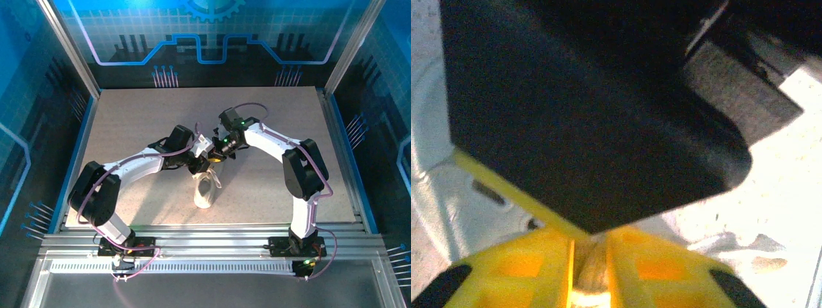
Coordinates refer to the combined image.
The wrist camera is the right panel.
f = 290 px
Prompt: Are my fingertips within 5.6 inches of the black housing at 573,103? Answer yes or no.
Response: Yes.

